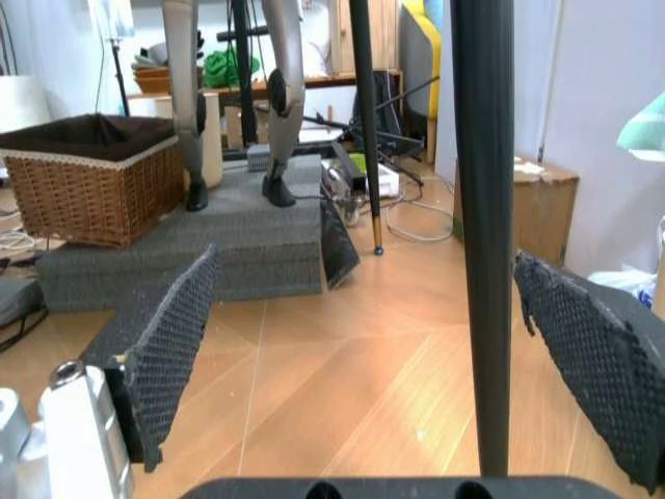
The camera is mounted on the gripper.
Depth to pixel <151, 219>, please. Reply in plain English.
Depth: 104.2 centimeters.
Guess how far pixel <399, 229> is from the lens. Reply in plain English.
The depth is 124.8 centimeters.
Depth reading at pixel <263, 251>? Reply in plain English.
Around 88.8 centimeters.
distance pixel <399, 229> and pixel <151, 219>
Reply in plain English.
They're about 84.6 centimeters apart.
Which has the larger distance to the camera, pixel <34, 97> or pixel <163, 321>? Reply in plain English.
Pixel <34, 97> is further away.
